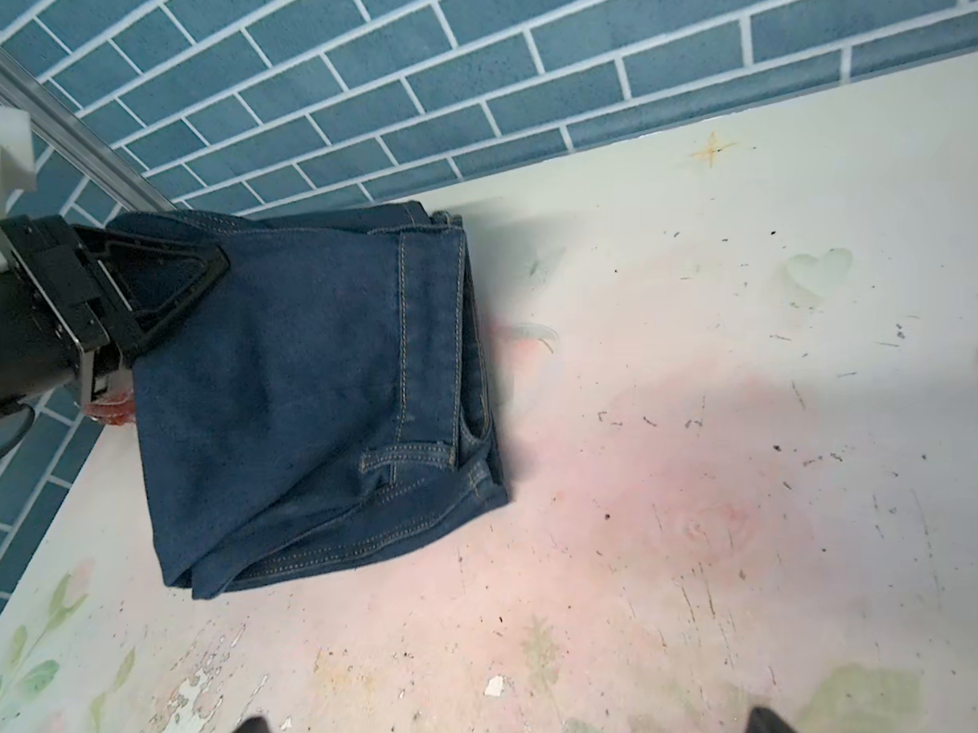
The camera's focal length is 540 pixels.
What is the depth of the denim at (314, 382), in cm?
32.2
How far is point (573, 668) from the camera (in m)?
0.28
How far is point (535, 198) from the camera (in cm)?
46.9
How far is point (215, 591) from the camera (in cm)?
33.1
